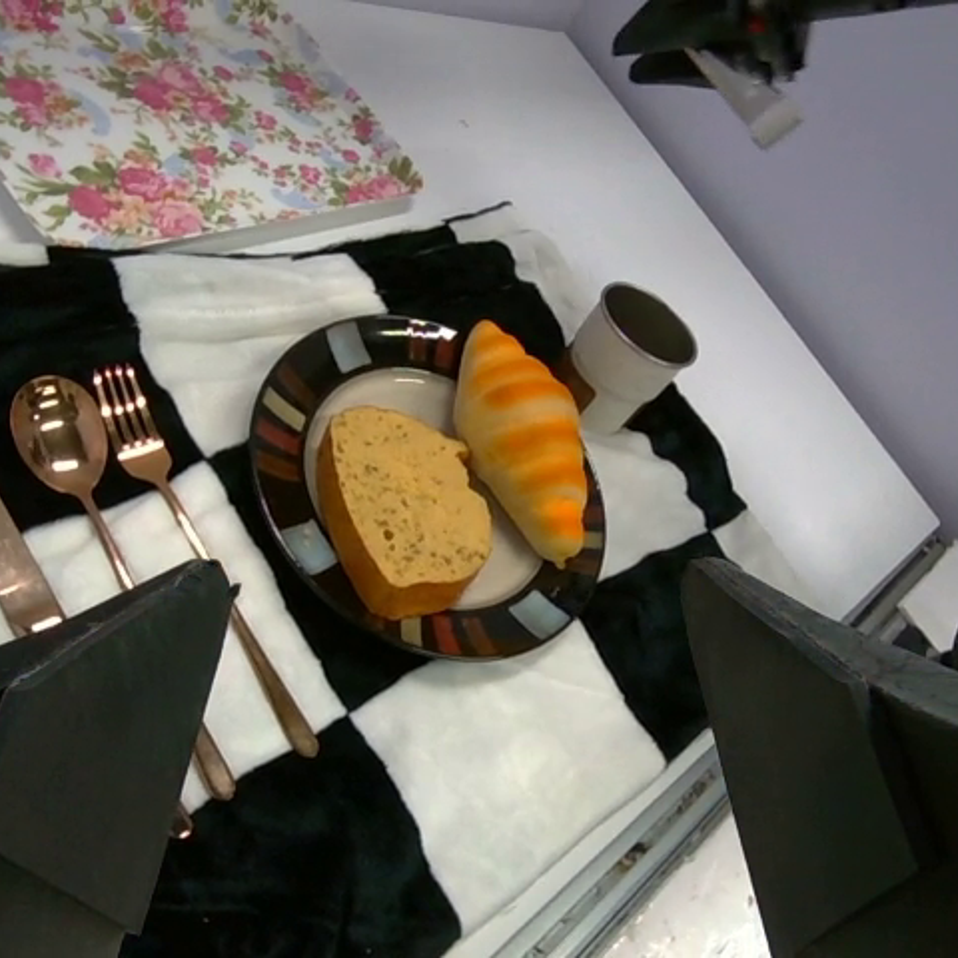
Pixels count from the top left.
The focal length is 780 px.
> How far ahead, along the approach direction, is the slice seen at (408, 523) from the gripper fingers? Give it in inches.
6.3 in
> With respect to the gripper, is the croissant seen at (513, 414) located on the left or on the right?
right
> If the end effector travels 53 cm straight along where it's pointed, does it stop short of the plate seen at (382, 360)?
no
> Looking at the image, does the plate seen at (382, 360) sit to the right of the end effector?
no
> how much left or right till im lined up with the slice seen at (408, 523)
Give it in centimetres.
3.2 cm to the left
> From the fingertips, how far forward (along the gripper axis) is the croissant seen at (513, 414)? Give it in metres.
0.234 m
